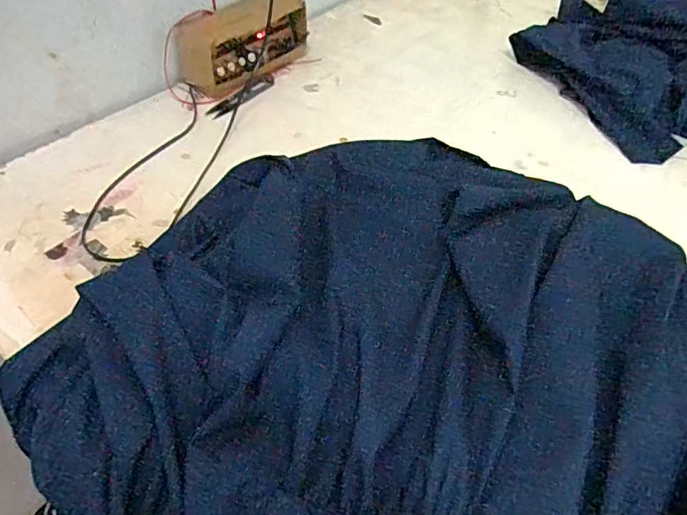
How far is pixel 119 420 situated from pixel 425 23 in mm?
757

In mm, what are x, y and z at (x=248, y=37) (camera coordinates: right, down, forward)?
(-128, -296, 701)

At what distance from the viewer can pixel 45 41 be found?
22.66 inches

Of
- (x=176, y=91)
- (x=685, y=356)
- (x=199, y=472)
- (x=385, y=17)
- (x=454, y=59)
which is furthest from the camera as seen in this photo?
(x=385, y=17)

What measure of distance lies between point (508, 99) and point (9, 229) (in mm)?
619

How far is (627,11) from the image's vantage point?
77.0 cm

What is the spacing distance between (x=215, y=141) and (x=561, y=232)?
1.304 feet

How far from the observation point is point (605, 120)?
66.9 centimetres

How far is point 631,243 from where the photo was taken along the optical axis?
0.46 meters

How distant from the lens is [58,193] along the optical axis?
0.55 meters

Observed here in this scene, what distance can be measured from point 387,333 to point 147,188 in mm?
316

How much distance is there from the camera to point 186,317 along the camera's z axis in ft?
1.28

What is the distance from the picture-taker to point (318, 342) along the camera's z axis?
0.41 meters

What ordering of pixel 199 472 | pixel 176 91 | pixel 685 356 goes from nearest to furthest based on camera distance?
pixel 199 472
pixel 685 356
pixel 176 91

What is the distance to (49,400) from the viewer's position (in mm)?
377

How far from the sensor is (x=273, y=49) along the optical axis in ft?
2.41

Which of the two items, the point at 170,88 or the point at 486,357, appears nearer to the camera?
the point at 486,357

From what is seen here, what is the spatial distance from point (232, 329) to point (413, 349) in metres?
0.14

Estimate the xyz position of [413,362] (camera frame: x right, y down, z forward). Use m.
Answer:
(0.055, 0.083, 0.412)

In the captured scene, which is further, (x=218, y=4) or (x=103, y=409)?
(x=218, y=4)

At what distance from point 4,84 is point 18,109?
35mm

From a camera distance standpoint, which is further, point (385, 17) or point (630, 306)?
point (385, 17)

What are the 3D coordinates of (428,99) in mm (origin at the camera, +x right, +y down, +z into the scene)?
(113, -211, 703)
